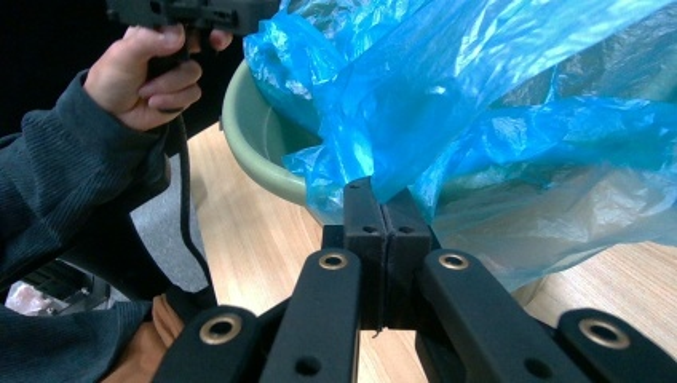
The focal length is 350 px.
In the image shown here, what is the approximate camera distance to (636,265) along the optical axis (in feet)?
0.829

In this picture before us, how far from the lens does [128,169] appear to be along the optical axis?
342 mm

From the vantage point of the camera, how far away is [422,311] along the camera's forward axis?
0.077 meters

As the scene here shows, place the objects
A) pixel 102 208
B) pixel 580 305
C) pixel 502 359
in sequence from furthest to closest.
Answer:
1. pixel 102 208
2. pixel 580 305
3. pixel 502 359

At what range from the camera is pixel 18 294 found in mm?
1382

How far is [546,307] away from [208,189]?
1.360 feet

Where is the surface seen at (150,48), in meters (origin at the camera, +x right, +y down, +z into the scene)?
(-0.144, -0.110, 0.265)

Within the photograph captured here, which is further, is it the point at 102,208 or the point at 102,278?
the point at 102,278

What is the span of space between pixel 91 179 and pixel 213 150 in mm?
224

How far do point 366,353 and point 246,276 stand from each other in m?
0.152

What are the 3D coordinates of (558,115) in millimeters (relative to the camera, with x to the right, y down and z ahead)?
(57, -20, 90)

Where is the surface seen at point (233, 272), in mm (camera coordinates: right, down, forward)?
(-111, 87, 372)

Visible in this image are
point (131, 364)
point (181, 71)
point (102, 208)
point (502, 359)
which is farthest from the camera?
point (102, 208)

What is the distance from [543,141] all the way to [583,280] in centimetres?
22.9

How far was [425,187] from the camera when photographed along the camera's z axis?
0.314ft

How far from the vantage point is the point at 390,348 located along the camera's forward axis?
0.271 meters

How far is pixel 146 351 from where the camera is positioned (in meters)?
0.357

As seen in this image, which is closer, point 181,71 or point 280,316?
point 280,316

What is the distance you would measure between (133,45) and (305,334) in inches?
11.55

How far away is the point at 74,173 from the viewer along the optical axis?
12.82 inches

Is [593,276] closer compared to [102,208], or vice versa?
[593,276]

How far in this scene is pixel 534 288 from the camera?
0.836 feet

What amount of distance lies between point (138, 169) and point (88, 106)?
82 millimetres
